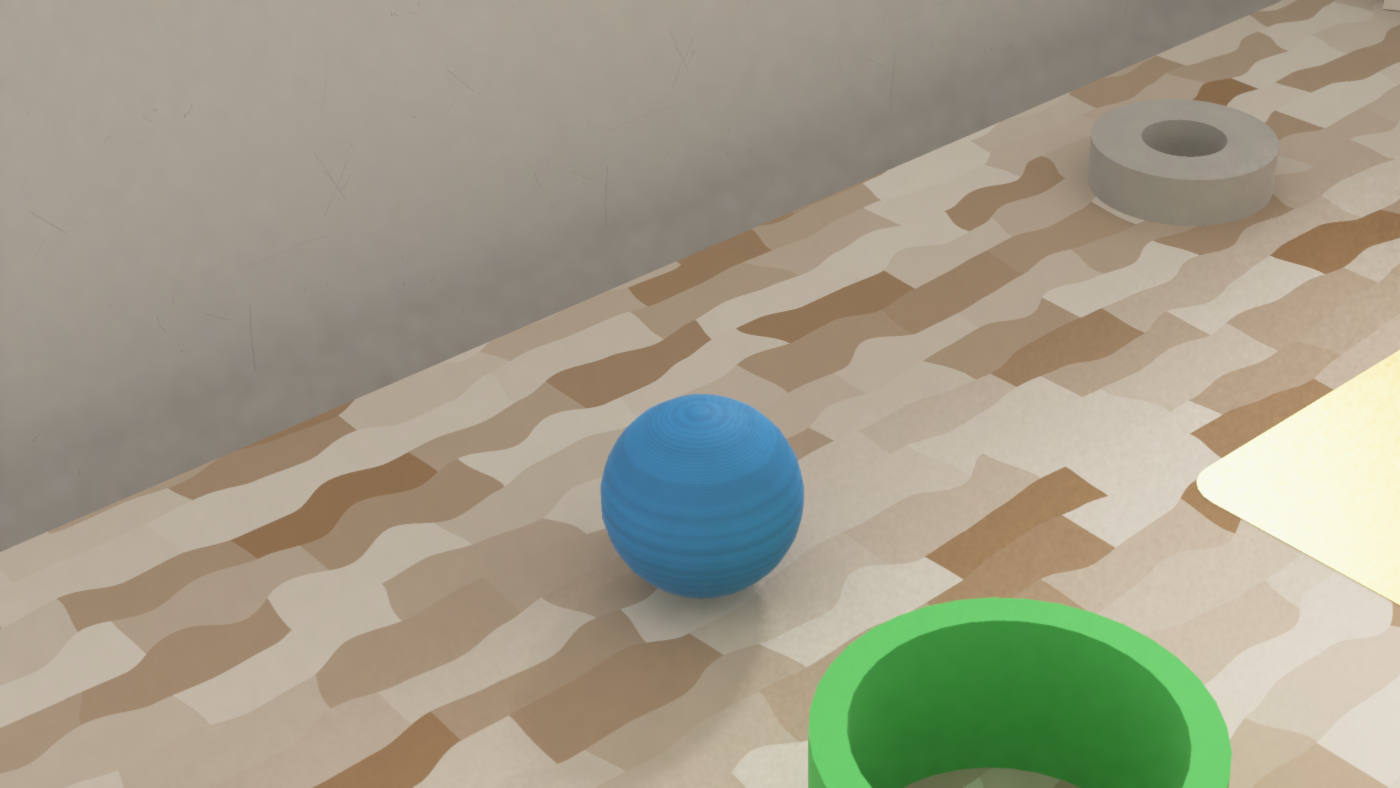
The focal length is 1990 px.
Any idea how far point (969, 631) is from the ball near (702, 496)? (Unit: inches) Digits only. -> 3.4
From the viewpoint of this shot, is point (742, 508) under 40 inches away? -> yes
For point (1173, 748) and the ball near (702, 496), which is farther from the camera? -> ball near (702, 496)
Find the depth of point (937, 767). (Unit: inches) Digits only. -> 19.7
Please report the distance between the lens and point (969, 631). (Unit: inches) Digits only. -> 18.8
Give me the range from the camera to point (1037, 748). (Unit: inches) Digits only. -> 19.5
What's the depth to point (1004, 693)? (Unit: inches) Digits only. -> 19.2
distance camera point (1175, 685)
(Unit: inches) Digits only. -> 17.9
